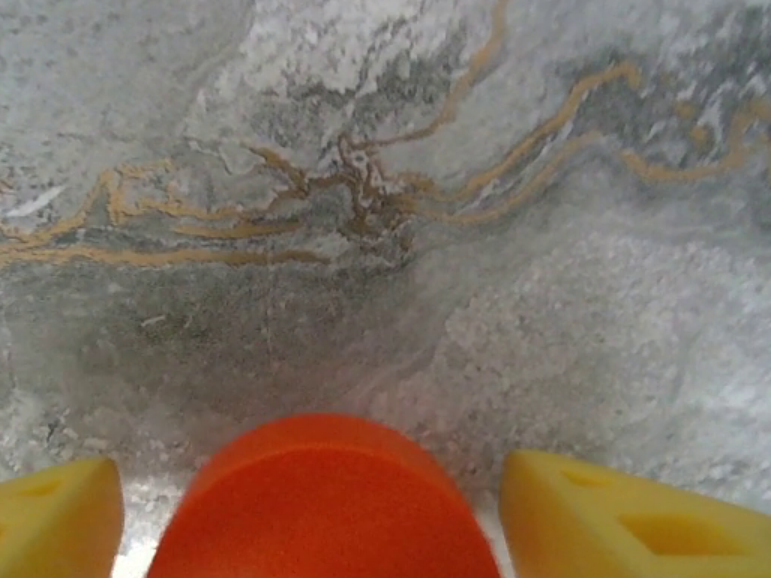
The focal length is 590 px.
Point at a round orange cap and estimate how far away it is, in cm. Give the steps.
Position in the image: (326, 532)
Endpoints: (173, 517), (474, 517)
Span in the image = 474 − 173 = 301 px
True span ≈ 4.0 cm
Depth = focal length × true span / span in the image = 590 × 4.0 / 301 = 7.8 cm
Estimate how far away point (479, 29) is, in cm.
8.5
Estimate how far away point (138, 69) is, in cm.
8.8
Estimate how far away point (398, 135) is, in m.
0.088
